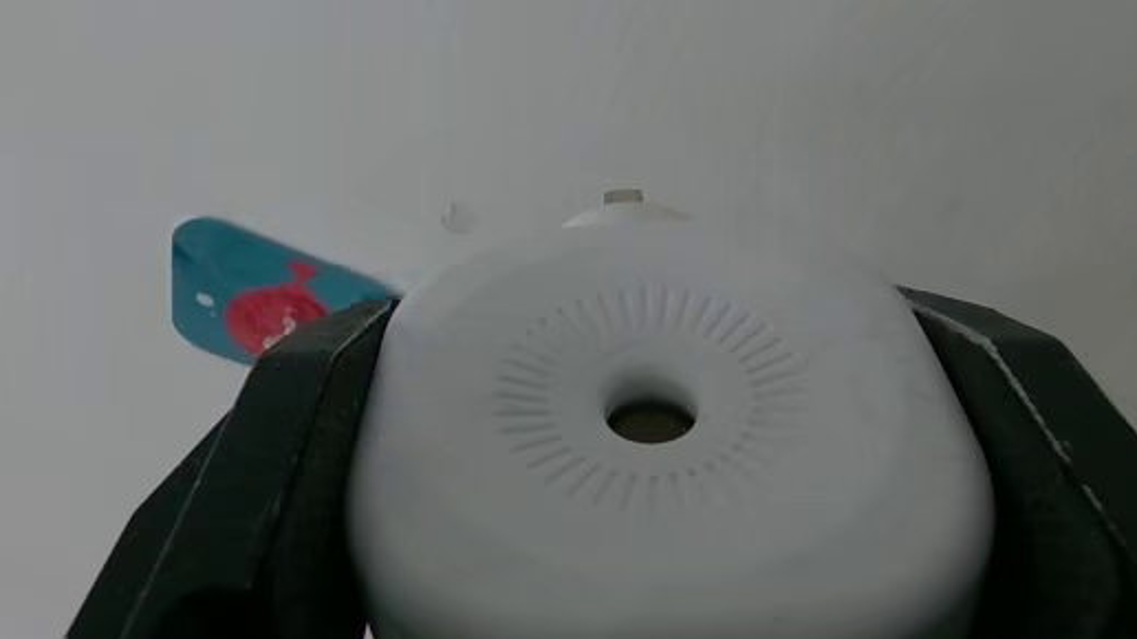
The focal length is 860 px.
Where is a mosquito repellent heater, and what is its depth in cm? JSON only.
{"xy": [673, 505], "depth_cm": 6.8}
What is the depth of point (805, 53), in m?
0.187
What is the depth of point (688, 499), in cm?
6.9
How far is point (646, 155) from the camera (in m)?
0.215
